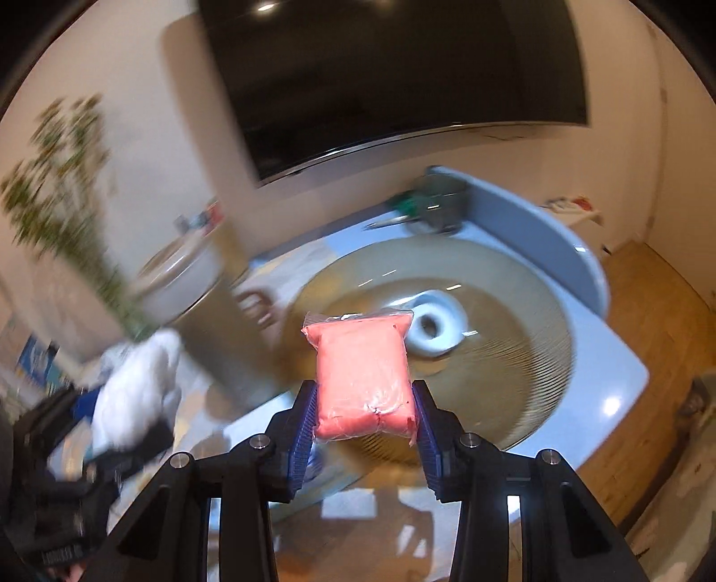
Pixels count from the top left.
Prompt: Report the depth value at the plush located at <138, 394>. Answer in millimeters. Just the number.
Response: 82

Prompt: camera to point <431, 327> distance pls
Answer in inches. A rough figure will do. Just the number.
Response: 12

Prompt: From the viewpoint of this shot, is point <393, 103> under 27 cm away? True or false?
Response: False.

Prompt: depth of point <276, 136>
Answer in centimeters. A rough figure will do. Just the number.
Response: 34

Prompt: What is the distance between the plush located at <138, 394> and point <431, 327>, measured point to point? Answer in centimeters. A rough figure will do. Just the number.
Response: 28

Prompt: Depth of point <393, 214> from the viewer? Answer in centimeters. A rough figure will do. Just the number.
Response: 54

